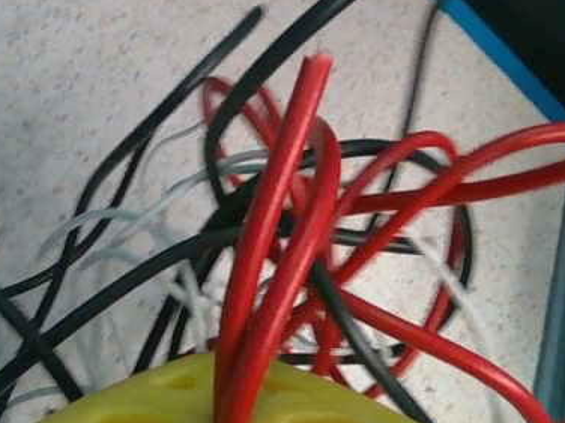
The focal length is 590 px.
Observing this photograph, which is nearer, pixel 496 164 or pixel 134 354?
pixel 134 354

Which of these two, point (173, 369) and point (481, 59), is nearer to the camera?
point (173, 369)

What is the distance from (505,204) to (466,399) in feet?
0.49

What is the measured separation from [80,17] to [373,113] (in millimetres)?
178

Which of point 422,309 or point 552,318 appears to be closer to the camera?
point 422,309

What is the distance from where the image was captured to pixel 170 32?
28.0cm

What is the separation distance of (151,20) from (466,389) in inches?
9.18

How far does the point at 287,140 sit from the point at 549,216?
399 millimetres

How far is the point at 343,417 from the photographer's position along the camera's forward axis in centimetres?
7.3

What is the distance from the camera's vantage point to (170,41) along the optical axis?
277 millimetres

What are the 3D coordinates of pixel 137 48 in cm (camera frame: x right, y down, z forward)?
(-6.7, -7.6, 26.2)

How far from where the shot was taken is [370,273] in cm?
28.8

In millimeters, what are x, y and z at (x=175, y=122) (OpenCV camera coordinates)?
(-48, -40, 257)

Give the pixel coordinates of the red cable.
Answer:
[292,278]

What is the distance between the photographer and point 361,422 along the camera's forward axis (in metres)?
0.07

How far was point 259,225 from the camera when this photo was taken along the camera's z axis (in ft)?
0.21

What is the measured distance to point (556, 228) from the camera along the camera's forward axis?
420 mm

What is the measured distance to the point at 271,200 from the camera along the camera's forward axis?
64 millimetres
